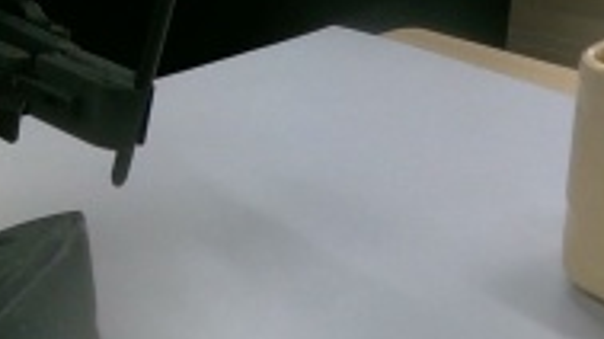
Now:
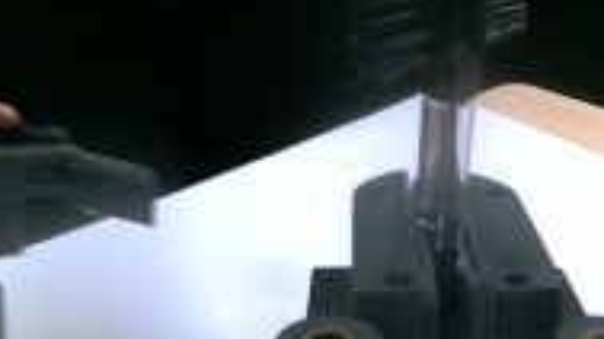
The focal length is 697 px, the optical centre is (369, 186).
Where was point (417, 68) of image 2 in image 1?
moved
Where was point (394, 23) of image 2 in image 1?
moved
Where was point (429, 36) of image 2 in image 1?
moved
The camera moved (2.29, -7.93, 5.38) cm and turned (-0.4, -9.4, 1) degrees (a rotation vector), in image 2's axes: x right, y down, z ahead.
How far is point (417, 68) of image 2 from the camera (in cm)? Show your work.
Match in image 1: it moved, so can't triangulate
Depth ≈ 8.2 cm
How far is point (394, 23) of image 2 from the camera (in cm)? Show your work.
Match in image 1: it moved, so can't triangulate
Depth ≈ 7.8 cm
